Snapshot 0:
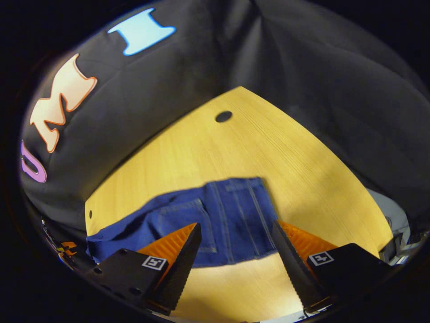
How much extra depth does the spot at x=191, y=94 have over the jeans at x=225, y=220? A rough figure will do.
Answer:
By about 249 millimetres.
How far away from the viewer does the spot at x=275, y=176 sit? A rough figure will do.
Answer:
Estimated at 263 millimetres.
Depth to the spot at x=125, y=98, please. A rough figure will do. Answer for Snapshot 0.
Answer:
It's 361 millimetres away.
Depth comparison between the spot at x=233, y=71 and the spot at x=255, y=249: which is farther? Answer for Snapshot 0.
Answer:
the spot at x=233, y=71
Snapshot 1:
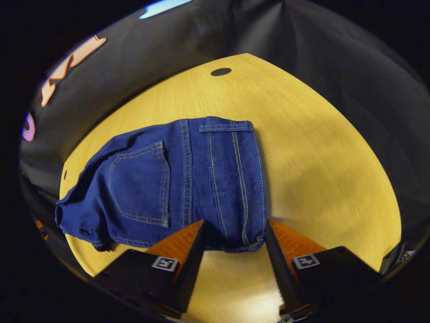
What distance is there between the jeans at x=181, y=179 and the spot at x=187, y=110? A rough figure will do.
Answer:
Looks like 188 millimetres.
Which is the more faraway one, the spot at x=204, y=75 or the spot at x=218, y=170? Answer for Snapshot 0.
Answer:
the spot at x=204, y=75
